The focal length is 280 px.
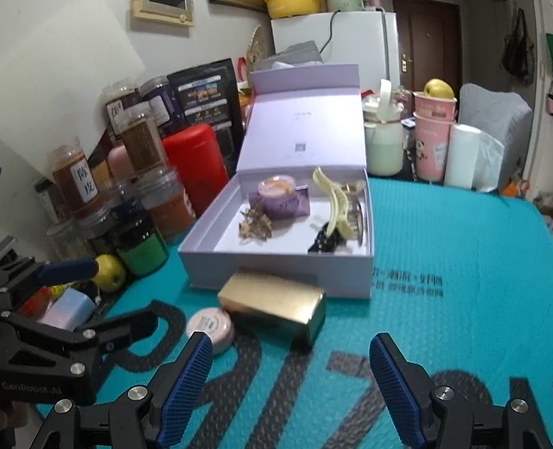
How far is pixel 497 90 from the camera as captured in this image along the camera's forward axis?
181.3 cm

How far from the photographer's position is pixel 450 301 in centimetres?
25.5

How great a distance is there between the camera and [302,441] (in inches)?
6.67

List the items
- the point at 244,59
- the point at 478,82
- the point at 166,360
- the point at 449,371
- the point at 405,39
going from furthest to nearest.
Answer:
1. the point at 405,39
2. the point at 478,82
3. the point at 244,59
4. the point at 166,360
5. the point at 449,371

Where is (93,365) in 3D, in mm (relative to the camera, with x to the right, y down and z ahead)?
(-83, 58, 92)

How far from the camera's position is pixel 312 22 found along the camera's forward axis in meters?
0.910

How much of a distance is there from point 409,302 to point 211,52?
90.3cm

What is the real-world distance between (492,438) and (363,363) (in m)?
0.184

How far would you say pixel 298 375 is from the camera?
223 millimetres

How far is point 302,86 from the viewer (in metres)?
0.549

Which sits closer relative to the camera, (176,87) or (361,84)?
(176,87)

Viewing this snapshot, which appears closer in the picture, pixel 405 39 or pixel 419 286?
pixel 419 286

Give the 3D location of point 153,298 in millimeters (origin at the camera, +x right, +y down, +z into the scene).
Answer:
(-165, 94, 337)

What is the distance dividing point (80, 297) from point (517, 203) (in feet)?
2.461

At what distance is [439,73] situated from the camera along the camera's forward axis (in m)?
2.884

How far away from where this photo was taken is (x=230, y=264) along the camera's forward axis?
30.4 cm

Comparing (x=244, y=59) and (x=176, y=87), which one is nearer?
(x=176, y=87)

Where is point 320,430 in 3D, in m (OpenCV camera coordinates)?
(0.034, 0.162, 0.175)

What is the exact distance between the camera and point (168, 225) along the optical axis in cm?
41.6

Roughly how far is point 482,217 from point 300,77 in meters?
0.440

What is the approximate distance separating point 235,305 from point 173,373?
0.606ft

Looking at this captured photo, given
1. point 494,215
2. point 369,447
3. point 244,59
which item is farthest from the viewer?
point 244,59

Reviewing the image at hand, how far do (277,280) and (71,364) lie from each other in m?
0.212
